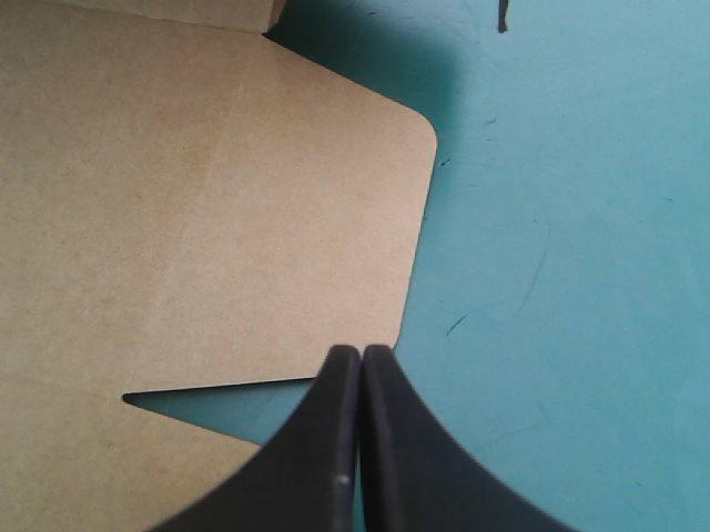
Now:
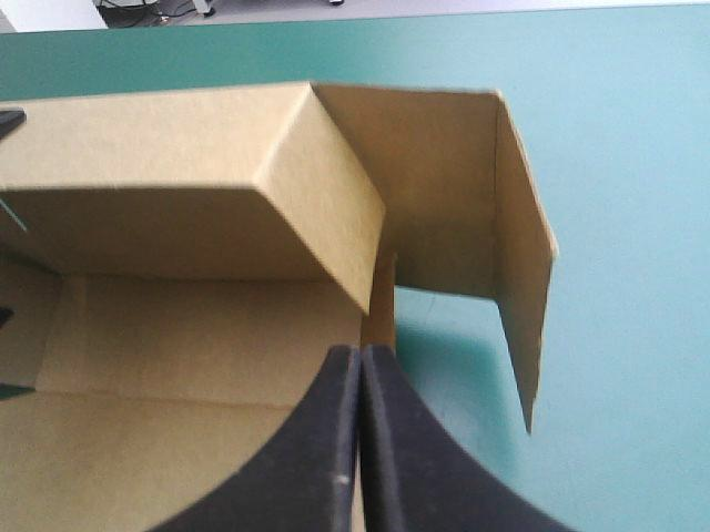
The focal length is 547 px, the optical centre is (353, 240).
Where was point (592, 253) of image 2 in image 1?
out of view
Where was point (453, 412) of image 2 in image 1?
[436, 38]
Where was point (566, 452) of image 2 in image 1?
[580, 86]
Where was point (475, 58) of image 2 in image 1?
out of view
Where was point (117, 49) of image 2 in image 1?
out of view
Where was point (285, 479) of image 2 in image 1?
on the gripper
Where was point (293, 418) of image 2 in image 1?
on the gripper
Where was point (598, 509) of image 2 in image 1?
[615, 145]
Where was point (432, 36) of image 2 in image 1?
out of view
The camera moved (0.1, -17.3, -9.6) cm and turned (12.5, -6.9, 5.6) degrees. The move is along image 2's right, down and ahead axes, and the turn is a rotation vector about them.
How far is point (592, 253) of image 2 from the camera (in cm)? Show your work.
Same point in image 1: out of view, so can't triangulate
Depth ~ 46.0 cm
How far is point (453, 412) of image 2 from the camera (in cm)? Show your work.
Same point in image 1: (436, 38)
Lens distortion: small
Without the rotation = (436, 38) rotated by (-12.5, 6.9, -5.6) degrees = (484, 152)
Parallax in y = 152 - 412 = -260 px
Pixels from centre = 152 - 240 = -88 px
Depth = (focal length * move down - pixels from centre * move ahead) / parallax = (547 * (-17.3) - (-88) * (-9.6)) / (-260) = (-9463.1 - 844.8) / (-260) = -10307.9 / (-260) = 39.6 cm
